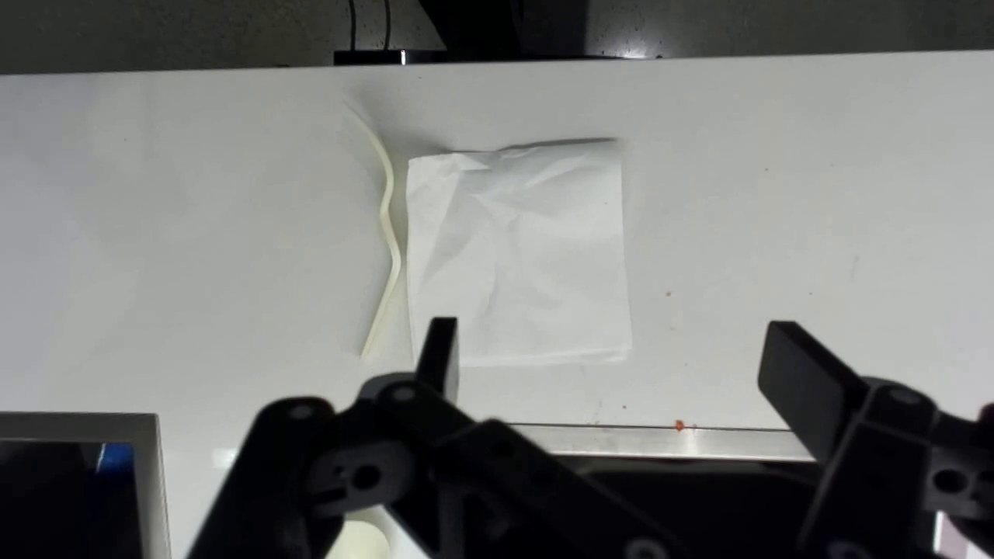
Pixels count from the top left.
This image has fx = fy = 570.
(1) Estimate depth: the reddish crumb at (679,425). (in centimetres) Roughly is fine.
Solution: 32 cm
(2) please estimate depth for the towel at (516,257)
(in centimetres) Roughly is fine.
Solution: 32 cm
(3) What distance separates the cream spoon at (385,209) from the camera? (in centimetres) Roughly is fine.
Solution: 31 cm
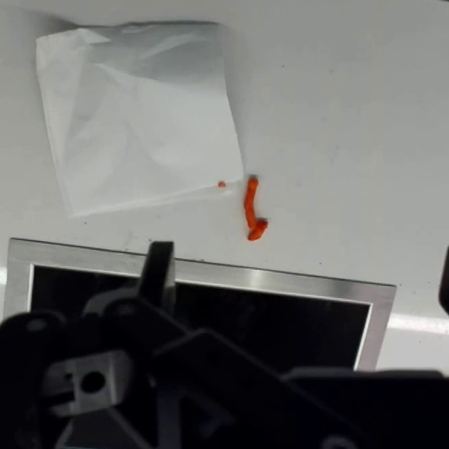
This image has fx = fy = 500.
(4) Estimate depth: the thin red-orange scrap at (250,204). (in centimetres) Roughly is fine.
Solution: 35 cm
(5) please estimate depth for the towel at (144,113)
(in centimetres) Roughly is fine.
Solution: 33 cm
